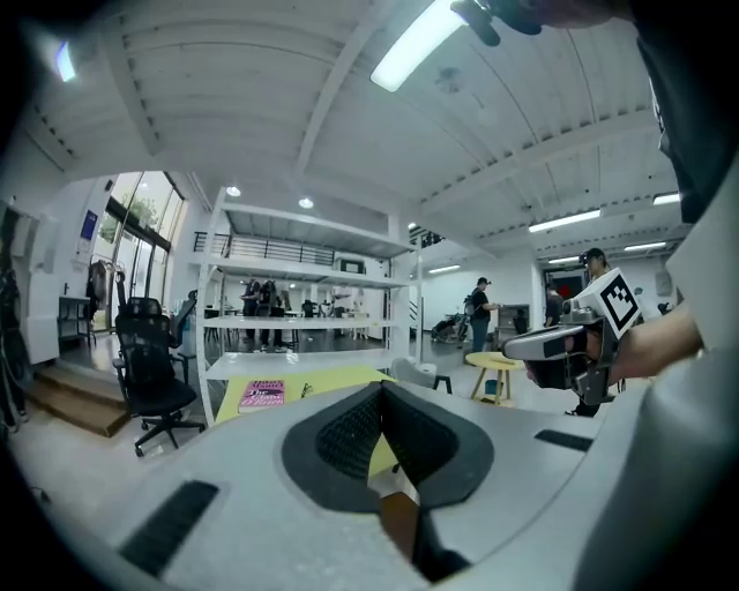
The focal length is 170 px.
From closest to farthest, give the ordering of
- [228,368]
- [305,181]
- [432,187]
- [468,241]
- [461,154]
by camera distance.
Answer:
[228,368] → [461,154] → [305,181] → [432,187] → [468,241]

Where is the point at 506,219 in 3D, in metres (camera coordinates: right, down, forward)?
(2.496, -1.445, 2.729)

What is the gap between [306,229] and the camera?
4.831 feet

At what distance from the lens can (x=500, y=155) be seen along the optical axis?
1410mm

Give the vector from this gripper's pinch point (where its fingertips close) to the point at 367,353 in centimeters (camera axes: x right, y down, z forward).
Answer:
(-9.7, 64.1, 190.5)

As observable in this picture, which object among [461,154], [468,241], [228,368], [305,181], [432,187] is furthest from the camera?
[468,241]

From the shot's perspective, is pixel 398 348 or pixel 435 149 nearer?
pixel 435 149

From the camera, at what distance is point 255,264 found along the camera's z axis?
108.8 cm

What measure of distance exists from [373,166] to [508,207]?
2.31m

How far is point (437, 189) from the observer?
2266 mm

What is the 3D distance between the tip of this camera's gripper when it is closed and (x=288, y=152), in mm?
2437

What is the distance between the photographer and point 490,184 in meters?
1.73

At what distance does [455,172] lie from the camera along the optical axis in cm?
186.8

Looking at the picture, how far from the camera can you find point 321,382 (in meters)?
0.80

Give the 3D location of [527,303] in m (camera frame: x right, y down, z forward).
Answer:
(3.846, 0.192, 3.622)

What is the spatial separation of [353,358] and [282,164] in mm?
2436

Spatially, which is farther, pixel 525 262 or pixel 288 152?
pixel 525 262

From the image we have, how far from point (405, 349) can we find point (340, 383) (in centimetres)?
162.7

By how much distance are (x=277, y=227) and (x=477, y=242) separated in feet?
12.87

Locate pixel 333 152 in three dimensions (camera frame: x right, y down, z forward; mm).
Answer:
(-481, -1631, 1646)

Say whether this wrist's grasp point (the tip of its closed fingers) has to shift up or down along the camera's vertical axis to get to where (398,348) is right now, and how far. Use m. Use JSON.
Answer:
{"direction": "down", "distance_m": 0.646}

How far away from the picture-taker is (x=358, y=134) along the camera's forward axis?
1.41 m

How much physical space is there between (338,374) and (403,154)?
88.66 inches

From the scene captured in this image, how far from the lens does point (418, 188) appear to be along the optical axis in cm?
228.8

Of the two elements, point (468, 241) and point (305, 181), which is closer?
point (305, 181)

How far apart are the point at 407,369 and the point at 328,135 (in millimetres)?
2315

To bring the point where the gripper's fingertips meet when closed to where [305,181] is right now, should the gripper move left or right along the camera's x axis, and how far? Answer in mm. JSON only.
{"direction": "left", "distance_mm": 867}
